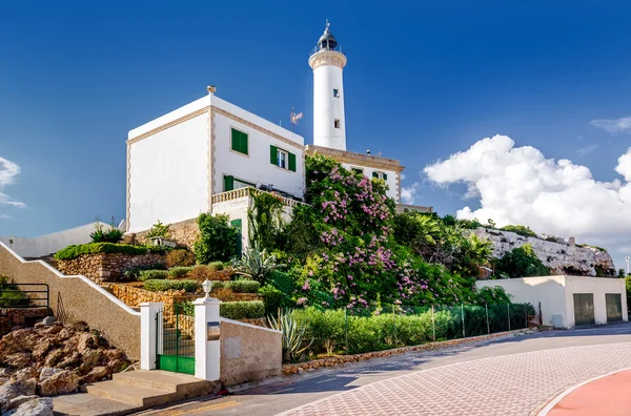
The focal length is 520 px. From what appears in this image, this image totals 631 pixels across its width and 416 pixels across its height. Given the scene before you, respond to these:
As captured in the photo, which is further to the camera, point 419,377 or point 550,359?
point 550,359

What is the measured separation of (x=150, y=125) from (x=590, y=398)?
24.2 metres

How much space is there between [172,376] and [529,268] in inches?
1328

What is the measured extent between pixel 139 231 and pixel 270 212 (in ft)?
26.9

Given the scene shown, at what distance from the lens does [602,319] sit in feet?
108

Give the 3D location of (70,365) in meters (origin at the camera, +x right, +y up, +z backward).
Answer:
(-6.18, -3.98, -13.18)

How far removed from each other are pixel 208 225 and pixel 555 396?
1609 centimetres

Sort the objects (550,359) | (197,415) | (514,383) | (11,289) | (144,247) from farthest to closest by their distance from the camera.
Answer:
(144,247), (11,289), (550,359), (514,383), (197,415)

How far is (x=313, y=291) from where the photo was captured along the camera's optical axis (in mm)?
20891

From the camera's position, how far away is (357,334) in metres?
17.0

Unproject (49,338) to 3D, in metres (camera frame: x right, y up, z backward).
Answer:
(-7.50, -3.70, -14.72)

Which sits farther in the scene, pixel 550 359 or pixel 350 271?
pixel 350 271

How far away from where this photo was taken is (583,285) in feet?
103

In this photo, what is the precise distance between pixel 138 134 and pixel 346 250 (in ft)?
43.4

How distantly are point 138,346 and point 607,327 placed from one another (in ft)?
89.4

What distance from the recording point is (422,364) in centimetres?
1534

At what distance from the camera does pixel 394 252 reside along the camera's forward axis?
91.6 feet

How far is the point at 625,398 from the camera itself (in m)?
9.75

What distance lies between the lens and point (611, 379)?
11.9 m

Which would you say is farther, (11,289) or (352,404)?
(11,289)

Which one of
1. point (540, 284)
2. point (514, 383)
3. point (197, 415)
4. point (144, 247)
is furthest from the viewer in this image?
point (540, 284)

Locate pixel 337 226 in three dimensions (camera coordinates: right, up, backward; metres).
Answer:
(1.13, -0.97, -27.36)

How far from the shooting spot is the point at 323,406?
31.4 feet
